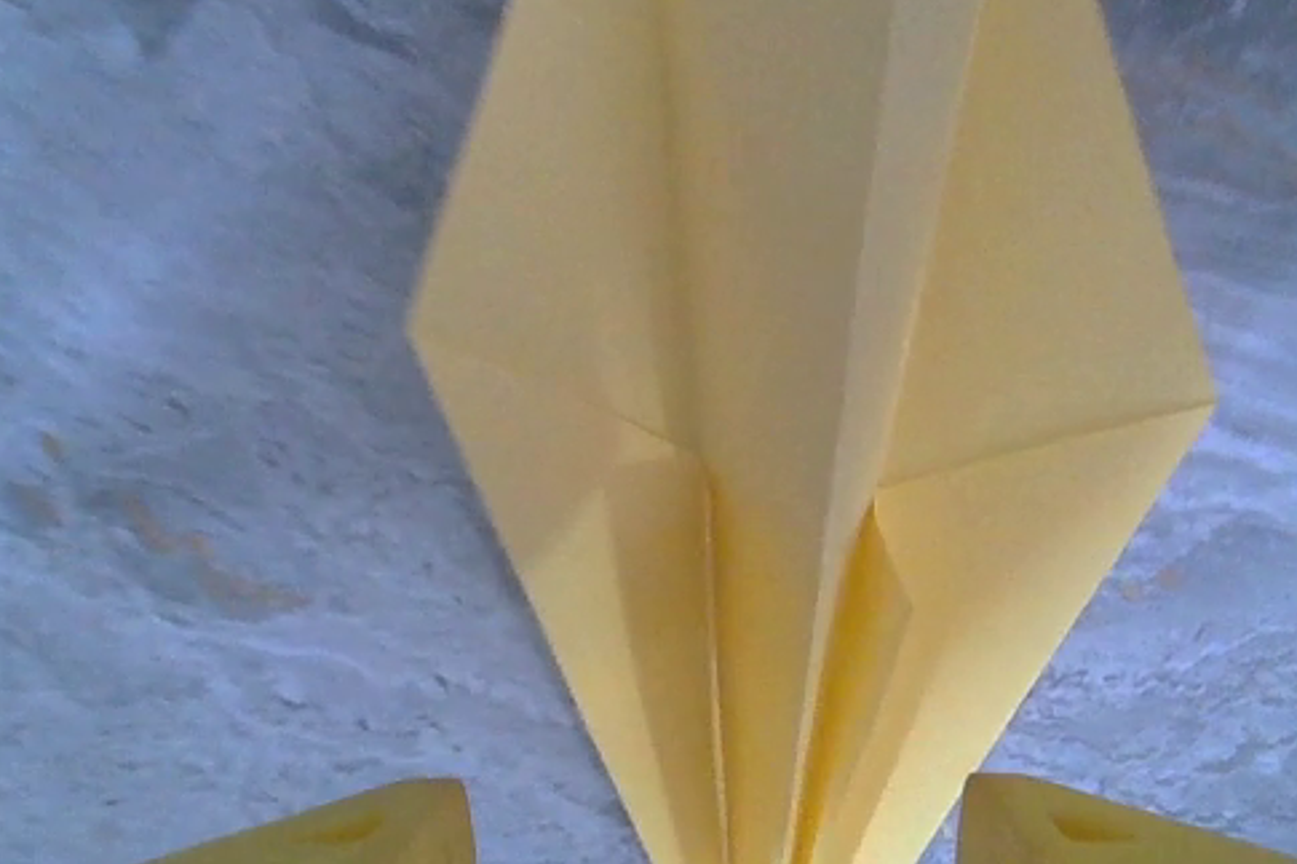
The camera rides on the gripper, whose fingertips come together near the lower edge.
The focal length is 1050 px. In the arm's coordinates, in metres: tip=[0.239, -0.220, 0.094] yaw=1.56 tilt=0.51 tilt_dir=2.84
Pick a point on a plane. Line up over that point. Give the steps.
Plane: at (806, 415)
Spot straight below the gripper: (645, 695)
Error right in the picture ≈ 0.023 m
Error up in the picture ≈ 0.041 m
Picture right, in the arm's axes = (cos(yaw), sin(yaw)) = (cos(1.56), sin(1.56)) = (0.011, 1.000)
Picture up, in the arm's axes = (-sin(yaw), cos(yaw)) = (-1.000, 0.011)
Move = error right × picture right + error up × picture up = 0.023 × (0.011, 1.000) + 0.041 × (-1.000, 0.011) = (-0.041, 0.023) m
Goal = tip + move = (0.239, -0.220) + (-0.041, 0.023) = (0.198, -0.197) m
Distance to move = √((-0.041)² + 0.023²) = 0.047 m
Lined up before moving (within 0.02 m)? 0.047 ≥ 0.02, so no
